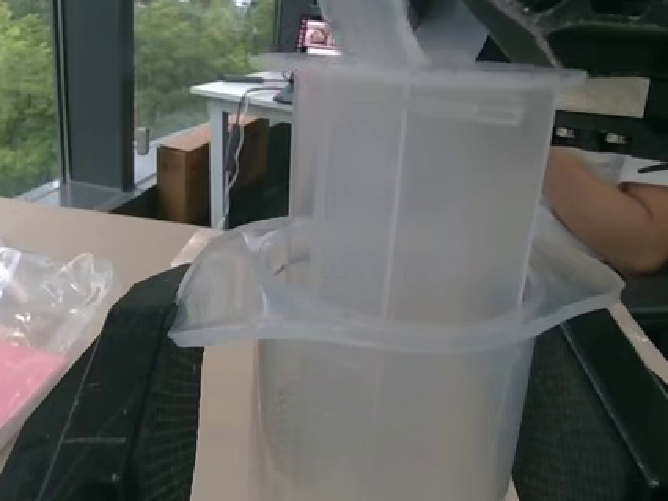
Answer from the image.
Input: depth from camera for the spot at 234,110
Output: 108.9 cm
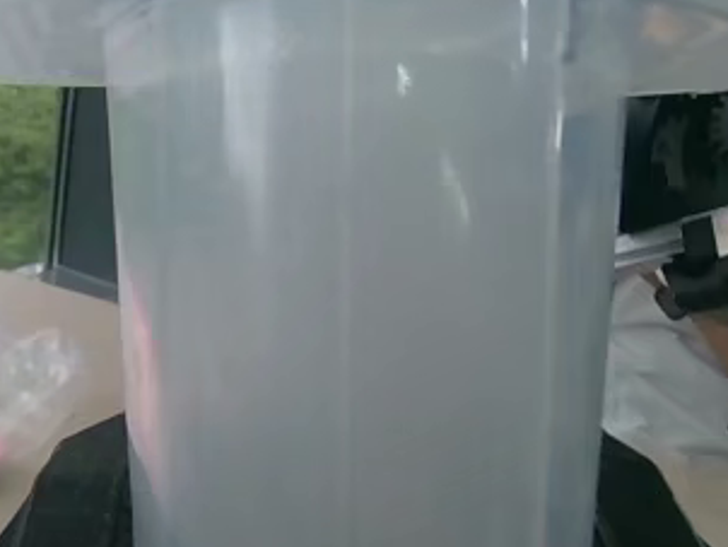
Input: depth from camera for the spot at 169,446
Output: 6.2 cm
